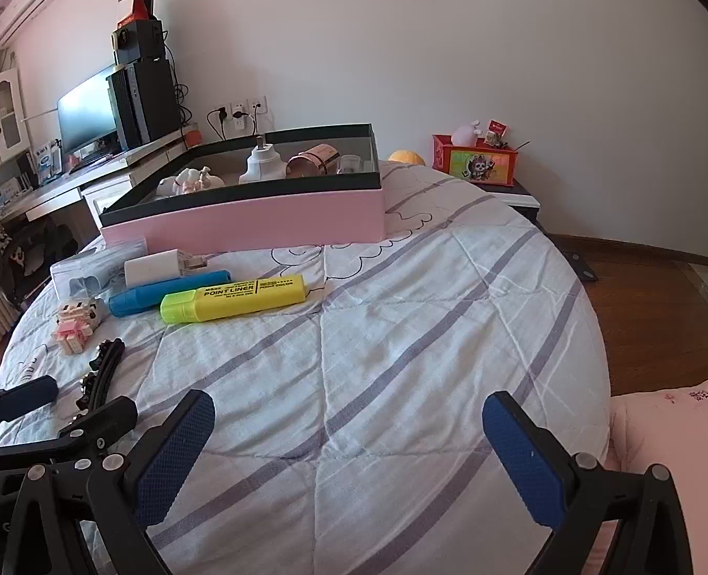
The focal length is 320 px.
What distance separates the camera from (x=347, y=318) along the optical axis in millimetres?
189

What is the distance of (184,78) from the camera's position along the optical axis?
1117 mm

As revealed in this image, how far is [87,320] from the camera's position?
0.612 ft

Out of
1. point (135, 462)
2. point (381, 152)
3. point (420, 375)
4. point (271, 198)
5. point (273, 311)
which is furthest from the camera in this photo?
point (381, 152)

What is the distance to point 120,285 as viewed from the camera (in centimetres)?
21.5

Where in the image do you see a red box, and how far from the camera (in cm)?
(475,161), 114.7 cm

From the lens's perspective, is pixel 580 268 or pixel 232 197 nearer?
pixel 232 197

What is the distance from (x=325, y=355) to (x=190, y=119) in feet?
5.178

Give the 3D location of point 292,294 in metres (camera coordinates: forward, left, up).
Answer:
(0.200, 0.039, -0.004)

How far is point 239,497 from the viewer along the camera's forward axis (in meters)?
0.105

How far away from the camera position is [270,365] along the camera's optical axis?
164 mm

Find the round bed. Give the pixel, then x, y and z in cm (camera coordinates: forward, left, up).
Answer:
[405, 311], at (18.9, -3.0, -1.4)

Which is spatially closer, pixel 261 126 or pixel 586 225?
pixel 261 126

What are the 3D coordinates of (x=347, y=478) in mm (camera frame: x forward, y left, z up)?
(113, 2, -76)

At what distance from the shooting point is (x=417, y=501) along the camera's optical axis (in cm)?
10.2

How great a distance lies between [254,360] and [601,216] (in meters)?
2.003

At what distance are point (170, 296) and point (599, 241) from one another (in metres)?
2.102

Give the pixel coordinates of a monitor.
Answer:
(87, 114)

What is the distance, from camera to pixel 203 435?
0.311 feet

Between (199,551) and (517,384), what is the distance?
16.4 cm

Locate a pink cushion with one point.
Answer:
(691, 442)
